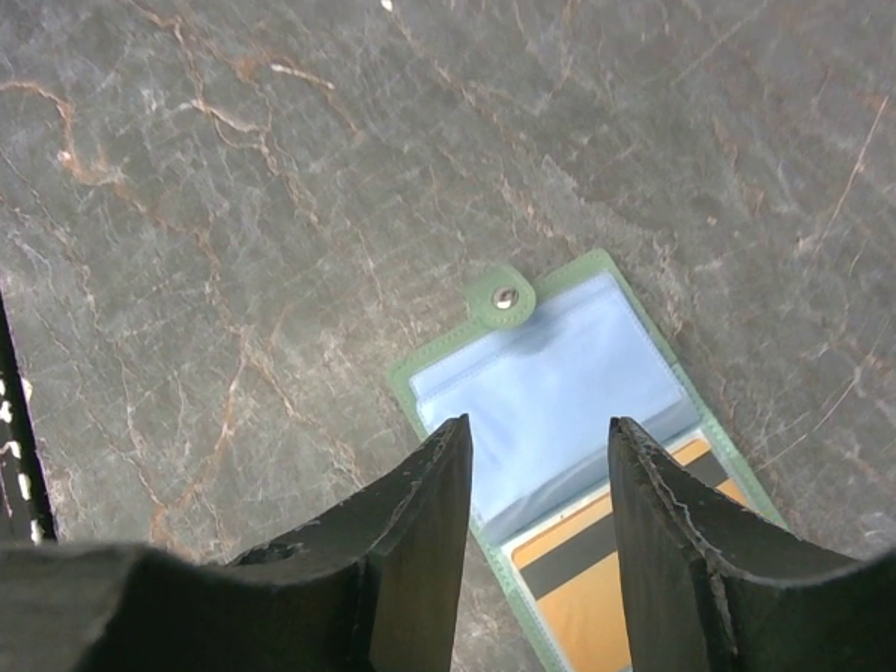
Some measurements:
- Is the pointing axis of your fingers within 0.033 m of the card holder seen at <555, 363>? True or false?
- False
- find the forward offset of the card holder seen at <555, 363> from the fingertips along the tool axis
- Around 7.9 cm
